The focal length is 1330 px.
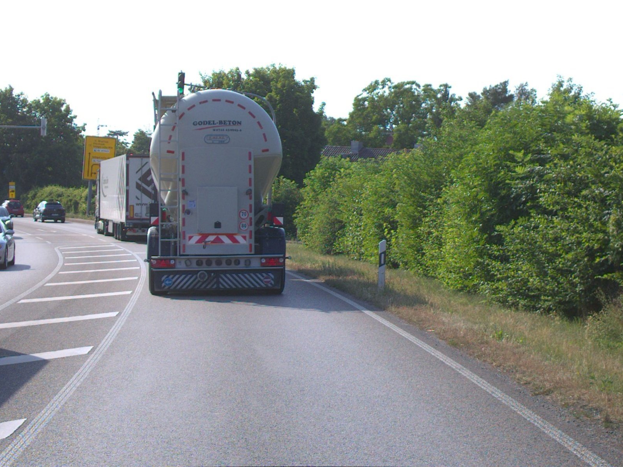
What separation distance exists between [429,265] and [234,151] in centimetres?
748

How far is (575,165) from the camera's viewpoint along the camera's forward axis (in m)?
19.3

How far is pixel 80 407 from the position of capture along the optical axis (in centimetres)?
1045

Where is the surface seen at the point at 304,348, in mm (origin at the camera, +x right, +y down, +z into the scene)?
(-82, 1292, 15108)

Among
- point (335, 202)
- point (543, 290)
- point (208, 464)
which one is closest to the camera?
point (208, 464)

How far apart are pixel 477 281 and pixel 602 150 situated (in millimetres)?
6012

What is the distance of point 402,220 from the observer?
36.4 m

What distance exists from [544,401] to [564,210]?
29.4ft

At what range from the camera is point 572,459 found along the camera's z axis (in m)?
8.29

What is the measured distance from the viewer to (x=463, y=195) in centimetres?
2693

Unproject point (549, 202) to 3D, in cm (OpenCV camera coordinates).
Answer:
(376, -49, 2118)

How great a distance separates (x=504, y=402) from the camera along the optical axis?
35.4ft

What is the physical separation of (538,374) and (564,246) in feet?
25.8

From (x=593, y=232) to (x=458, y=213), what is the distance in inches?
344

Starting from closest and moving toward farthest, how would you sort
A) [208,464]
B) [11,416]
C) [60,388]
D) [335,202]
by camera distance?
[208,464], [11,416], [60,388], [335,202]

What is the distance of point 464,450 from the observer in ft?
28.5

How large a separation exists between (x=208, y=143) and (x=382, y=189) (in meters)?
13.7

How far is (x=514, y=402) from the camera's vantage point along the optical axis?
1087 cm

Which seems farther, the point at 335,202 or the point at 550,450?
the point at 335,202

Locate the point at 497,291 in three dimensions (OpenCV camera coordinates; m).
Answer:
(3.34, 1.04, 24.11)

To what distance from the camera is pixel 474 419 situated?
9938 mm
